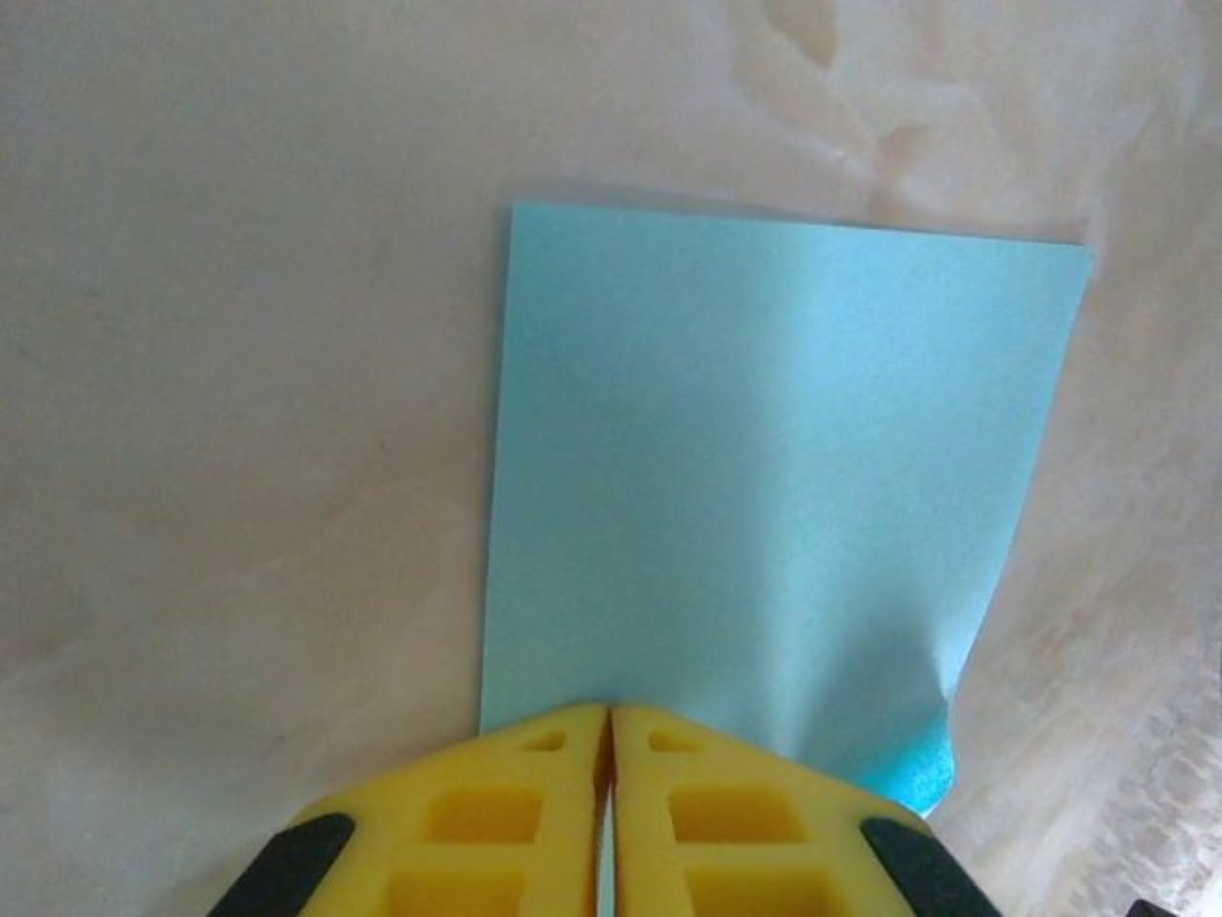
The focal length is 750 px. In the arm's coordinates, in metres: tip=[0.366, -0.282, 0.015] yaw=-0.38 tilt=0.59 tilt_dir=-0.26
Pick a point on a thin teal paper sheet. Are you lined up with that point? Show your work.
Thin teal paper sheet: at (770, 425)
Where the gripper would land: (604, 739)
Gap right in the image ~ 0.022 m
Gap up in the image ~ 0.038 m
Image right, in the arm's axes = (cos(yaw), sin(yaw)) = (cos(-0.38), sin(-0.38)) = (0.929, -0.371)
Image up, in the arm's axes = (-sin(yaw), cos(yaw)) = (0.371, 0.929)
Move = gap right * image right + gap up * image up = 0.022 * (0.929, -0.371) + 0.038 * (0.371, 0.929) = (0.035, 0.027) m
Target = tip + move = (0.366, -0.282) + (0.035, 0.027) = (0.401, -0.255) m
Distance to move = sqrt(0.035**2 + 0.027**2) = 0.044 m
Lined up (within 0.02 m)? 0.044 >= 0.02, so no
